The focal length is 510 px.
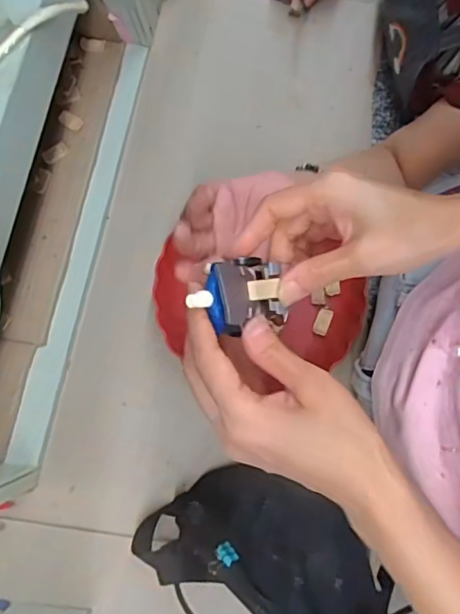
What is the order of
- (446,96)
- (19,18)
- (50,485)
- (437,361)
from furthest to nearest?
(50,485) > (446,96) > (19,18) > (437,361)

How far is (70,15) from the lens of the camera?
429 mm

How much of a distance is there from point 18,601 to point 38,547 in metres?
0.057

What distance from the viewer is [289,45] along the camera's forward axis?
69.7cm

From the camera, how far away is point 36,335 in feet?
2.126

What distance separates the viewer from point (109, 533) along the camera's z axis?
0.625 m

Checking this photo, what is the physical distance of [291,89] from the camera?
2.286 feet

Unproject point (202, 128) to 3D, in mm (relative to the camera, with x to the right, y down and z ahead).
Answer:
(-36, -242, 659)

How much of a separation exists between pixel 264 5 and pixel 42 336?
1.829ft

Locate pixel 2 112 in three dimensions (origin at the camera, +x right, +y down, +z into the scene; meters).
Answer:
(-0.174, -0.153, 0.394)

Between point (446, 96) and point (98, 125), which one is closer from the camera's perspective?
point (446, 96)

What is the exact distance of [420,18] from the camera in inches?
20.80

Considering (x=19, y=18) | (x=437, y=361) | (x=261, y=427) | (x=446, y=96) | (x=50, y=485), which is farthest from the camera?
(x=50, y=485)

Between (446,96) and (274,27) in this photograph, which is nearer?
(446,96)

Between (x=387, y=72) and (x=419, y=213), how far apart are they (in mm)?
513

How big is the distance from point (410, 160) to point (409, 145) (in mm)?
18

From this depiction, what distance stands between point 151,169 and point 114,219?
8.2 cm

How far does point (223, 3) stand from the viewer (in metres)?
0.705

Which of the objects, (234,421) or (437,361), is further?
(437,361)

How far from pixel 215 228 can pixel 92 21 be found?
0.431 m

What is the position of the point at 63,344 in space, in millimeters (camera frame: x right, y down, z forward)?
(-198, 40, 651)

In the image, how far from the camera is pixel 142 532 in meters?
0.606

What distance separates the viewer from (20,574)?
2.063 feet
